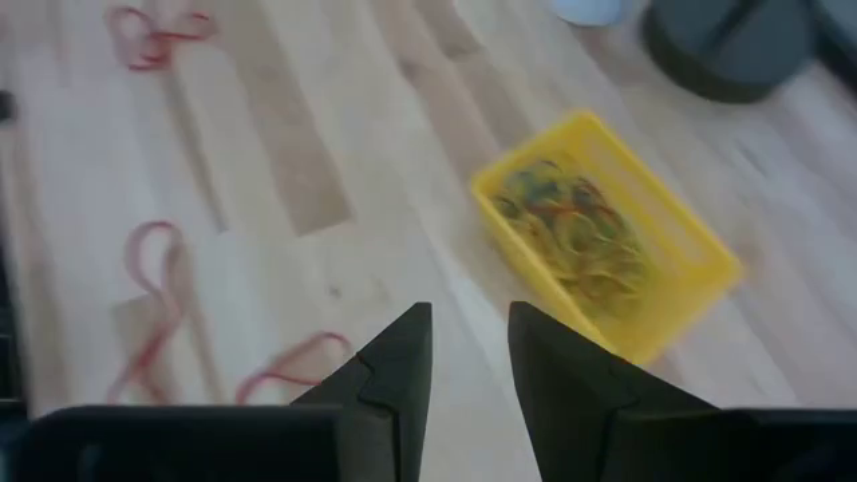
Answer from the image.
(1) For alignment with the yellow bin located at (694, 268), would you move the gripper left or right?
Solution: right
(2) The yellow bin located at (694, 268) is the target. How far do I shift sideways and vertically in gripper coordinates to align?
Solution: 17.4 cm to the right, then 6.6 cm down
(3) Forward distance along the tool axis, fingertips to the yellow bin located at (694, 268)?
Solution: 18.3 cm
